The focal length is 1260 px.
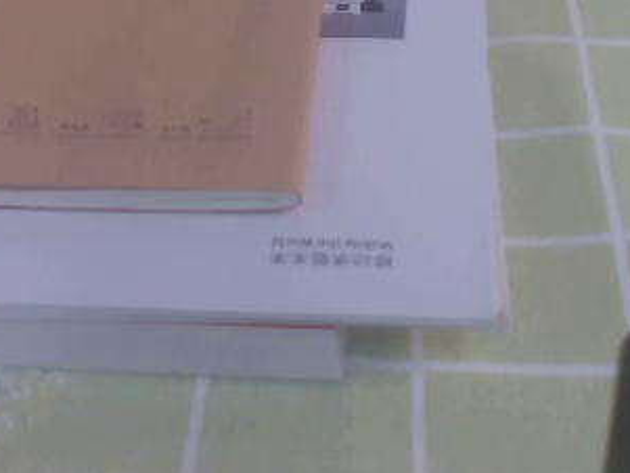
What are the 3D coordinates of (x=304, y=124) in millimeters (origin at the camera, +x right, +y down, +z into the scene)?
(-2, -27, 300)

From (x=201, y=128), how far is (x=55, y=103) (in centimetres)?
3.9

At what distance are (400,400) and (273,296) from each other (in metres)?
0.036

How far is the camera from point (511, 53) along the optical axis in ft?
1.178

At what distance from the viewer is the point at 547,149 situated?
0.331 metres

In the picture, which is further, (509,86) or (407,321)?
(509,86)

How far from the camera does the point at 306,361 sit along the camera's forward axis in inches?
10.92

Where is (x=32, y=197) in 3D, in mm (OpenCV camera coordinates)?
(-65, -9, 288)

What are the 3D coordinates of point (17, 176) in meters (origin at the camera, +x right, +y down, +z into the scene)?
(-0.069, -0.014, 0.290)

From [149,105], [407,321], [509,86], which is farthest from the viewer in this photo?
[509,86]

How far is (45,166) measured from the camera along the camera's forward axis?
0.291 m

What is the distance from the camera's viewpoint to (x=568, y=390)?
0.277m

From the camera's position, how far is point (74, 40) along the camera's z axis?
1.065 feet

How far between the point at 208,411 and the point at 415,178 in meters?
0.072

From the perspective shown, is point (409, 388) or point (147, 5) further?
point (147, 5)

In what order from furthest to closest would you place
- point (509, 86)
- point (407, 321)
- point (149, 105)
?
point (509, 86) > point (149, 105) > point (407, 321)

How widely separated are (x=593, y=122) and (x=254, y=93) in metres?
0.092

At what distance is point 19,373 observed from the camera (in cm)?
28.4

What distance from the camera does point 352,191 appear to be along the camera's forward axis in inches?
11.43

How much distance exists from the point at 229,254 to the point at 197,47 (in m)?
0.069

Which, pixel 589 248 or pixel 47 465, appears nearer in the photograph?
pixel 47 465

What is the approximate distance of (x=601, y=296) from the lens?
295mm

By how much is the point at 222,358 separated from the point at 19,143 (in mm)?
73
